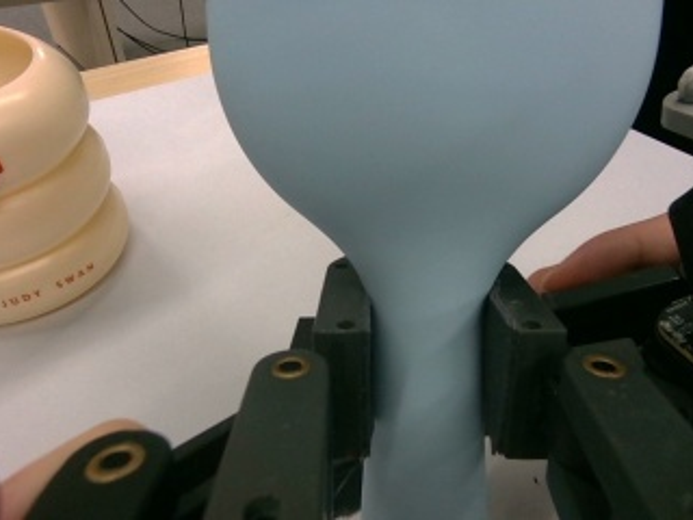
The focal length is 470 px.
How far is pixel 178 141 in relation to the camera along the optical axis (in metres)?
0.338

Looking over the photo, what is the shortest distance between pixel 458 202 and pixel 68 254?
0.197m

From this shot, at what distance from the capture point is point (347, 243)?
8.5 centimetres

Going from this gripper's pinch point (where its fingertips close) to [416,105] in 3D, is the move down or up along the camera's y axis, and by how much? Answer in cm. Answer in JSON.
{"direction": "up", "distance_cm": 3.0}

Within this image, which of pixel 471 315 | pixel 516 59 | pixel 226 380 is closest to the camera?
pixel 516 59

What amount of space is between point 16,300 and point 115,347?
0.143ft

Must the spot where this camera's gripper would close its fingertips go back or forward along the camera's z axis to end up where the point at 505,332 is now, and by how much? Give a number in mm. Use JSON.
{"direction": "back", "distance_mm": 36}

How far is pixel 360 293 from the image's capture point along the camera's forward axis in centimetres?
9.0

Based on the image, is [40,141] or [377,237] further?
[40,141]

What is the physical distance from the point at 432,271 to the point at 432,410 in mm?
27

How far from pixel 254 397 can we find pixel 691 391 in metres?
0.098

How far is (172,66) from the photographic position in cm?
46.6

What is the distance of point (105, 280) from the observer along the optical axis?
9.66 inches

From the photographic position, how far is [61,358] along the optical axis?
0.698ft

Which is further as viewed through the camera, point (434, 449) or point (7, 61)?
point (7, 61)

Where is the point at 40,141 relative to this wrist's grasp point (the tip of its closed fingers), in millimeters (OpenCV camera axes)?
(-130, -51, 68)

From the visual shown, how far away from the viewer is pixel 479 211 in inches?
3.03

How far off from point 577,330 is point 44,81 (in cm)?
20.6

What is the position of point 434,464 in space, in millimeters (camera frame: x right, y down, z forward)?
(17, 39, 89)

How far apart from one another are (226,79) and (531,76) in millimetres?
46

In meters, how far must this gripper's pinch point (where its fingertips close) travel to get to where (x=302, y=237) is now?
0.173

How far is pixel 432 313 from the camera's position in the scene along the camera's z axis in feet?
0.280

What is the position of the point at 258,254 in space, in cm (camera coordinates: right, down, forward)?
(-4.8, -0.3, 26.6)

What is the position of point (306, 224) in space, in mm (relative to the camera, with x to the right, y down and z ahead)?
(-24, -22, 287)

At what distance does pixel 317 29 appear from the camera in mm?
66

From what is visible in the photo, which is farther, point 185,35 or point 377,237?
point 185,35

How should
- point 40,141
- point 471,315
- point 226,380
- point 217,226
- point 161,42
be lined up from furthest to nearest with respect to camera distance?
1. point 161,42
2. point 217,226
3. point 226,380
4. point 40,141
5. point 471,315
